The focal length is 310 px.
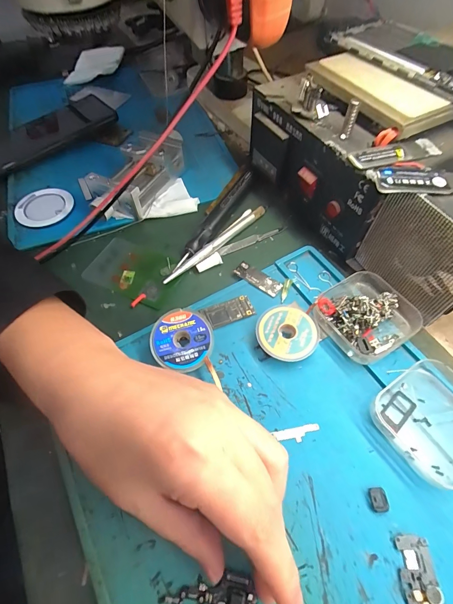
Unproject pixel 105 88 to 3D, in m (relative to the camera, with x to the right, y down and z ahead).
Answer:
(-0.183, -0.323, 0.474)

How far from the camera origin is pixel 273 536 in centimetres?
13.3

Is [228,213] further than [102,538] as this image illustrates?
Yes

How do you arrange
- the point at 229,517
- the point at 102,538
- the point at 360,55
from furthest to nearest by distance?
the point at 360,55, the point at 102,538, the point at 229,517

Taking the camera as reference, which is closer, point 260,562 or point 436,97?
point 260,562

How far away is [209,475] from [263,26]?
0.862ft

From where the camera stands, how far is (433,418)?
0.203m

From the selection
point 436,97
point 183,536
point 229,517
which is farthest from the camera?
point 436,97

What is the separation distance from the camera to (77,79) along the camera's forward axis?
47.1 cm

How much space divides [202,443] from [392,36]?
0.360 m

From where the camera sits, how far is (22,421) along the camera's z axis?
212mm

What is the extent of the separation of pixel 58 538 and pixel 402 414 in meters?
0.222

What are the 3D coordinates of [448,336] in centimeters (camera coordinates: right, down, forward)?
(17.3, 2.7, 24.5)

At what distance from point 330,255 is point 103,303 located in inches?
8.18

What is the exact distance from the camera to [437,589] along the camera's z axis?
15.9cm

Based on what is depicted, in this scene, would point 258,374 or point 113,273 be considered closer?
point 258,374

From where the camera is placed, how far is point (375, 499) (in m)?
0.181

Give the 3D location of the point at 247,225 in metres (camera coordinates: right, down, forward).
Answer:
(0.020, -0.075, 0.309)

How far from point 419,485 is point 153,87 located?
21.70 inches

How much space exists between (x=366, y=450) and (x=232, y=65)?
41.7 cm

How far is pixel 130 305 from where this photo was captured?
0.861ft

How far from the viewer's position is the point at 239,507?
12.9cm

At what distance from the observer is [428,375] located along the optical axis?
0.713 feet
